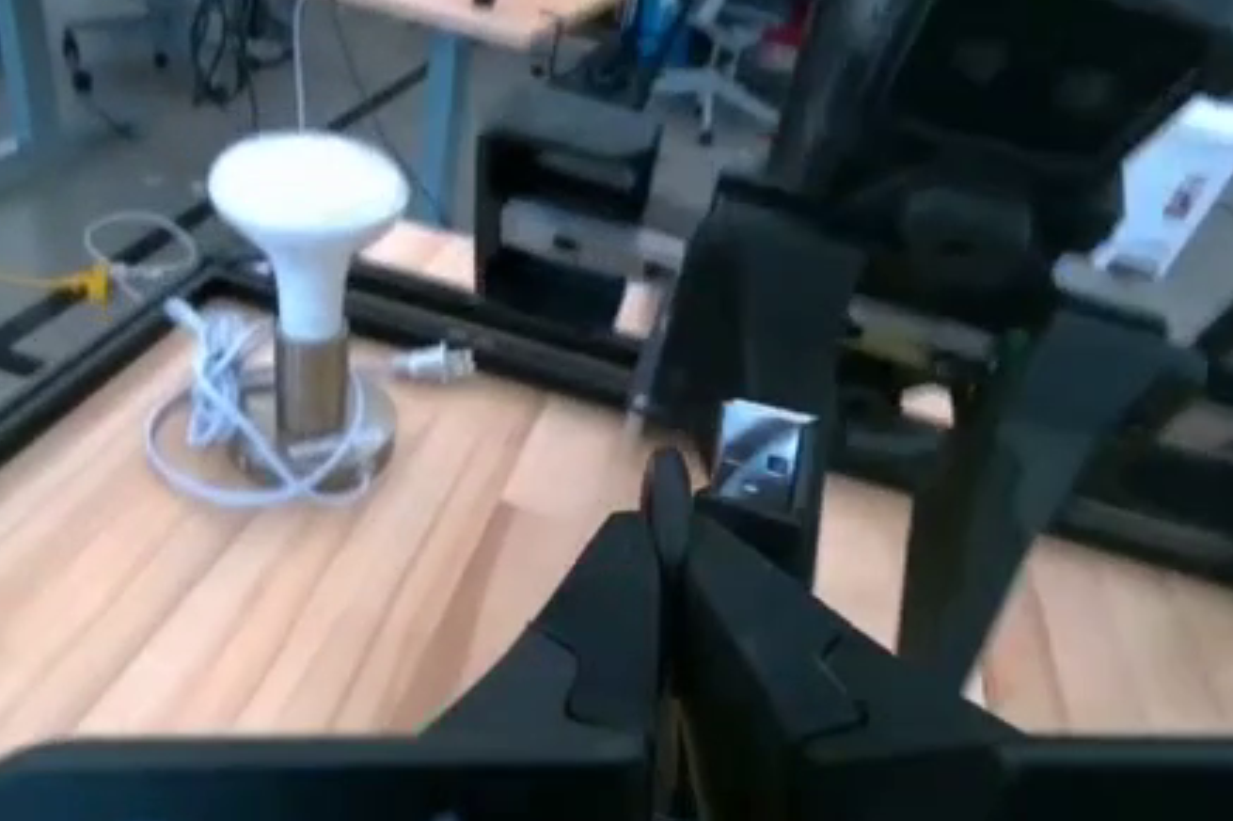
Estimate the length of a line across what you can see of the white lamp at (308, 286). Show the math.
Physical size ≈ 17.8 cm
Edges: (308, 134), (308, 469)
Size in pixels = 469 - 134 = 335 px
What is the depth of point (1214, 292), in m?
3.11
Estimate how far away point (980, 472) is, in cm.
15.8
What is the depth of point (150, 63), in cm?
326.2
